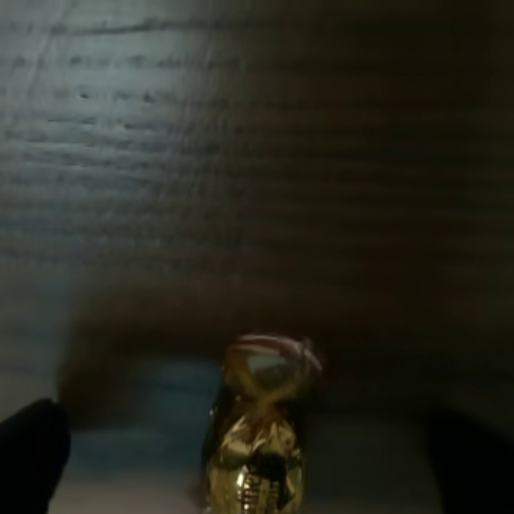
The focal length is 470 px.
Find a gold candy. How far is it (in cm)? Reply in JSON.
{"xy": [257, 437], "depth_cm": 8.7}
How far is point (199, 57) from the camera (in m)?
0.07
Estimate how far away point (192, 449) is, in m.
0.10
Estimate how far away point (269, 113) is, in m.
0.08
